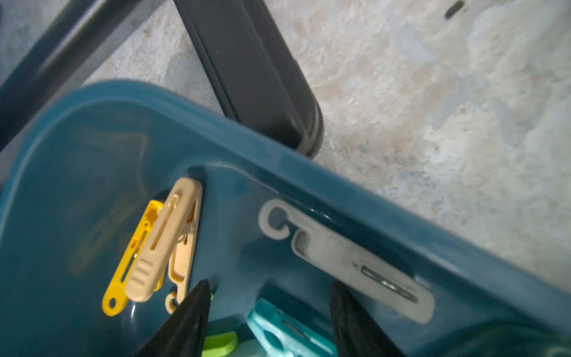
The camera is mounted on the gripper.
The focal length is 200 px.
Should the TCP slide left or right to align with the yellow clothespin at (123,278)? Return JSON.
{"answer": "left"}

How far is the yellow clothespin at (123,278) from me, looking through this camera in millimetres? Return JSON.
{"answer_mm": 105}

